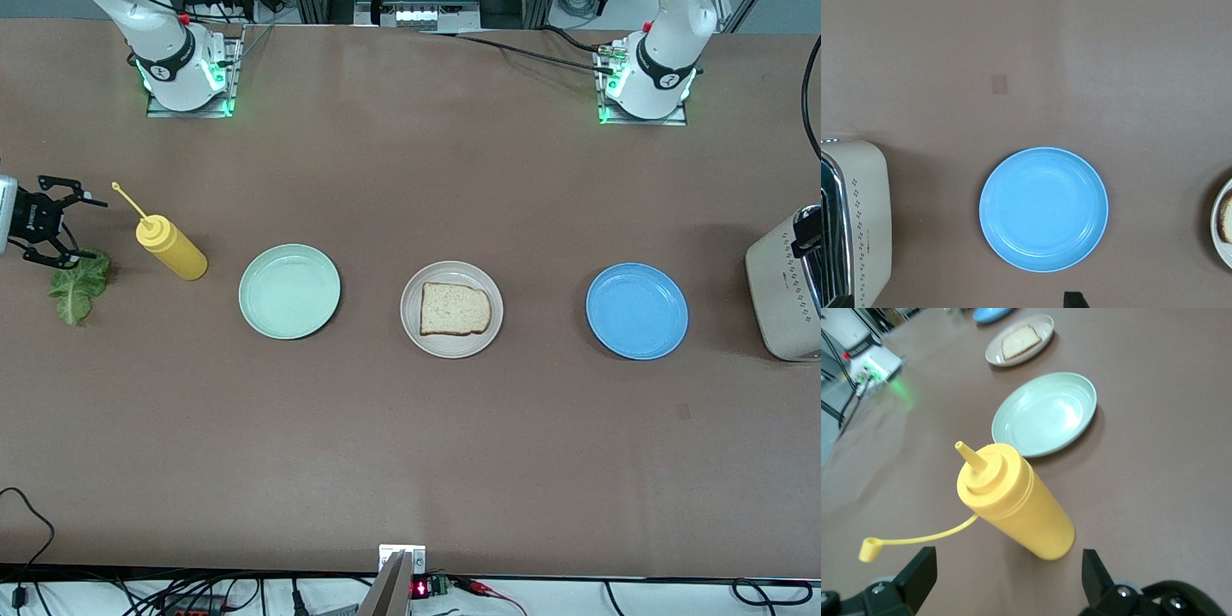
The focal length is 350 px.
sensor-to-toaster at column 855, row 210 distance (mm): 410
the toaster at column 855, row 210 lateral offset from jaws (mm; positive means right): -140
